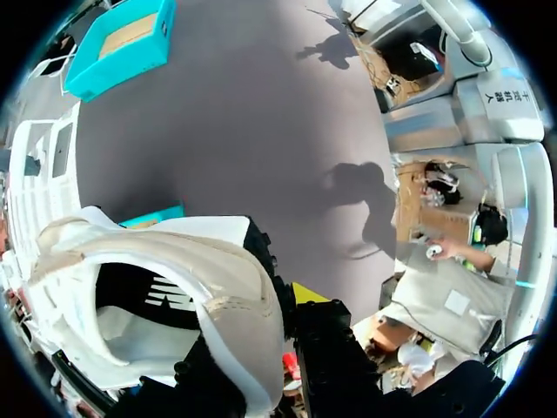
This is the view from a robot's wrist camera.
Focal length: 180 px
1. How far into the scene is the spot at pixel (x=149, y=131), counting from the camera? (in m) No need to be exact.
Roughly 0.33 m.
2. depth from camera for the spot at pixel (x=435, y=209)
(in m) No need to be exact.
It's 1.48 m away.
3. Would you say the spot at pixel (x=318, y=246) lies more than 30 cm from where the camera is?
yep
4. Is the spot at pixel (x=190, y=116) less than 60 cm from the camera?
yep
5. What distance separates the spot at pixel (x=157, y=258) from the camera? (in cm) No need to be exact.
The spot at pixel (x=157, y=258) sits about 7 cm away.
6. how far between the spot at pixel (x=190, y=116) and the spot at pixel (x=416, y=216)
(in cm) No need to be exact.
They're about 225 cm apart.
